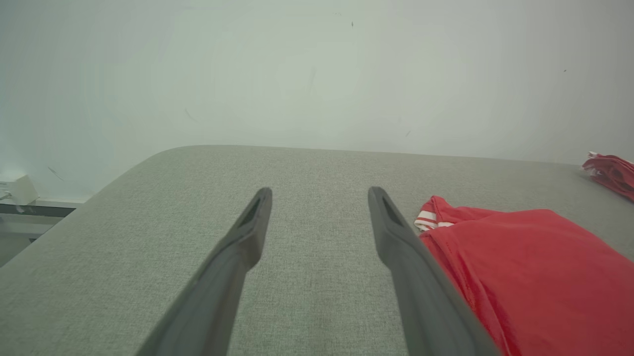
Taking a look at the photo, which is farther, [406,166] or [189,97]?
[189,97]

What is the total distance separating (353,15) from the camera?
0.536 metres

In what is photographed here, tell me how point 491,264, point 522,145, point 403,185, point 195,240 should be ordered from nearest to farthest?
point 491,264, point 195,240, point 403,185, point 522,145

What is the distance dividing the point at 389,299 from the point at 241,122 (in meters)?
0.561

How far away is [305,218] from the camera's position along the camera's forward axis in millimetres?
288

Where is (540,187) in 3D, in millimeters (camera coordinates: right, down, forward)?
(373, 24, 392)

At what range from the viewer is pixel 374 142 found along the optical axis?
67.4 cm

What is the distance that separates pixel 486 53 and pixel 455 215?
1.730 feet

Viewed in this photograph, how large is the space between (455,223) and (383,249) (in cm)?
21.9

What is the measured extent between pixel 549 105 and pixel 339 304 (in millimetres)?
812

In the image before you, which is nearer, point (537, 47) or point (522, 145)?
point (537, 47)

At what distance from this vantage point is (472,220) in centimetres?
25.2

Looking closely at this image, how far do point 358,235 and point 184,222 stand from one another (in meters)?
0.201

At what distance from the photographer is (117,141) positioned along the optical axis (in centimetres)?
65.5

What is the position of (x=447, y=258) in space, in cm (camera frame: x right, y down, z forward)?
(11.6, 7.6, 21.3)

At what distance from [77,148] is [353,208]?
82.2cm

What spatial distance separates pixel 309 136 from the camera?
2.169 ft

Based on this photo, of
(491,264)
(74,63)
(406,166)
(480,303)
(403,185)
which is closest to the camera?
(480,303)

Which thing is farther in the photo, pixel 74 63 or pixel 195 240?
pixel 74 63

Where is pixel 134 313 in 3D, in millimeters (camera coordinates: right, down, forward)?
(-151, 117, 194)

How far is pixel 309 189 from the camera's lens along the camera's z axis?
0.343m

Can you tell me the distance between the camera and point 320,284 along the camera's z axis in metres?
0.220

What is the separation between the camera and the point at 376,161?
0.446 m
